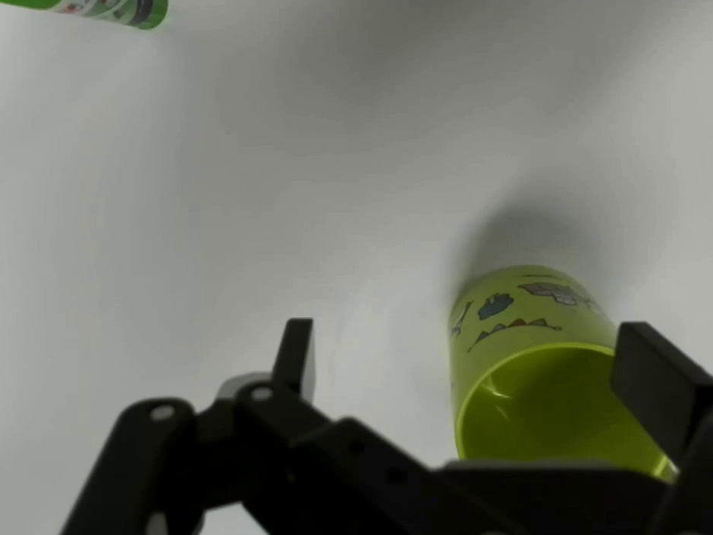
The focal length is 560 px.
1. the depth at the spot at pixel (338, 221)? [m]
0.301 m
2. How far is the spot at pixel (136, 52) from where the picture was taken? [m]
0.285 m
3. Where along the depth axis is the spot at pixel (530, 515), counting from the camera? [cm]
8.4 cm
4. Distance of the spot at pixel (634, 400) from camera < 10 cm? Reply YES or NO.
NO
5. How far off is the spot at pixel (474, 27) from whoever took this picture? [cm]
26.2 cm
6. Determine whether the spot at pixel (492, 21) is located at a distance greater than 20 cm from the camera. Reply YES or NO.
YES
